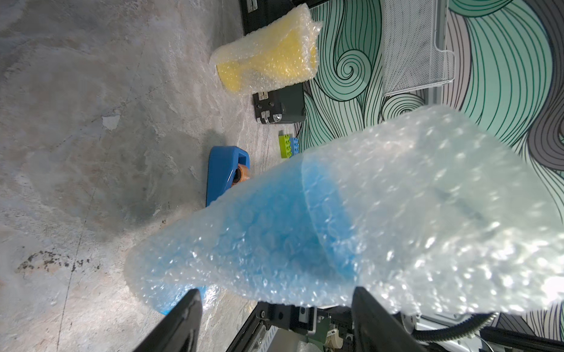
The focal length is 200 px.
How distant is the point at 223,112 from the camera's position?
38.4 centimetres

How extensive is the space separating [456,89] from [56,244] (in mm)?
843

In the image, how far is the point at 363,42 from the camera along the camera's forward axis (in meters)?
0.639

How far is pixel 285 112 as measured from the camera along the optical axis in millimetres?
481

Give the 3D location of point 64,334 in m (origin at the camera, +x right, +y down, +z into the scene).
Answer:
(-0.206, 0.141, 0.184)

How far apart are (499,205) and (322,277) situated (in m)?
0.076

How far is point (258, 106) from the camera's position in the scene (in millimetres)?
466

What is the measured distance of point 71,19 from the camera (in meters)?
0.197

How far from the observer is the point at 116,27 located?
23.2 centimetres

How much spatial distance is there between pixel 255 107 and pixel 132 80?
260 mm

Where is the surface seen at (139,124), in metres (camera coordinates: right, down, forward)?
(-0.179, -0.061, 0.250)

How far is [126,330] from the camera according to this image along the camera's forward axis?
0.229 m

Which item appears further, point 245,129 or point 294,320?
point 245,129

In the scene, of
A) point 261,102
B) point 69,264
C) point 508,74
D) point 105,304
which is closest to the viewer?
point 69,264

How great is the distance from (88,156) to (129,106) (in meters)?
0.072

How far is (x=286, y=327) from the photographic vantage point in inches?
8.91

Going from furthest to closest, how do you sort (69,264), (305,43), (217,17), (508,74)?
1. (508,74)
2. (217,17)
3. (305,43)
4. (69,264)

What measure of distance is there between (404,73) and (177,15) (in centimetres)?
55.4

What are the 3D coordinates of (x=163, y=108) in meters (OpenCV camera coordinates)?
(-0.165, -0.088, 0.279)

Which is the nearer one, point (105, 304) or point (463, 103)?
point (105, 304)

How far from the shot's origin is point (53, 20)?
7.34 inches

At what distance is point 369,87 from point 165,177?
2.101 ft
